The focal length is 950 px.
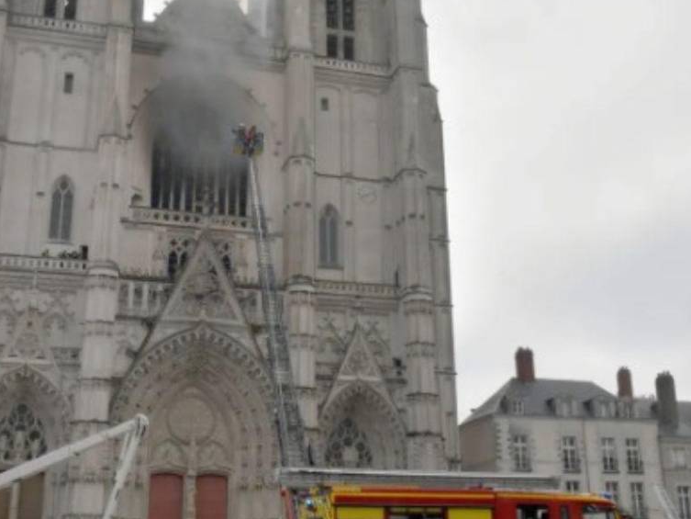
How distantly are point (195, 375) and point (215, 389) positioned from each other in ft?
2.82

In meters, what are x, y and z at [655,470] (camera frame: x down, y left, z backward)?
(10.23, -15.03, -47.03)

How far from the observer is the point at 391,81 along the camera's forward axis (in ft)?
128

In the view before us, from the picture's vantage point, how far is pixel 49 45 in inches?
1384

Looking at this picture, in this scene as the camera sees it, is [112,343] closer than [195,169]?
Yes

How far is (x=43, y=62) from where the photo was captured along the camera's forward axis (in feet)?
115

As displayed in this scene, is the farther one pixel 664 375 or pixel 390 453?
pixel 664 375

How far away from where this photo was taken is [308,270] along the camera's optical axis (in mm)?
33661

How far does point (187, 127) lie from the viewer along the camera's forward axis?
37983 millimetres

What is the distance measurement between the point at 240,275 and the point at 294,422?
6207 millimetres

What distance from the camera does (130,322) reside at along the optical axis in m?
31.9

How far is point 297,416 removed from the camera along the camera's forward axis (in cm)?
3115

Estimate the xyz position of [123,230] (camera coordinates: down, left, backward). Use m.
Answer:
(-1.04, 7.87, -33.34)

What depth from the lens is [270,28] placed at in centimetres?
4091

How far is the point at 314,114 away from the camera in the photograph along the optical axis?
37.7 m

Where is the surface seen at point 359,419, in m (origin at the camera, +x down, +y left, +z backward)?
(5.69, -0.48, -34.15)

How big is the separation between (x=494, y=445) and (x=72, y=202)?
76.2 feet

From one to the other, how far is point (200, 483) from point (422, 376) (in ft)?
27.9

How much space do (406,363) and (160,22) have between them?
16.9m

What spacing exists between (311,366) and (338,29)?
1563 cm

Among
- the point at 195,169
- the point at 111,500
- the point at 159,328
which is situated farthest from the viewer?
the point at 195,169

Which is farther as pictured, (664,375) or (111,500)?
(664,375)

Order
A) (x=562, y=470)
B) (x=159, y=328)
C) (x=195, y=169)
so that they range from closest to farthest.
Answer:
1. (x=159, y=328)
2. (x=195, y=169)
3. (x=562, y=470)
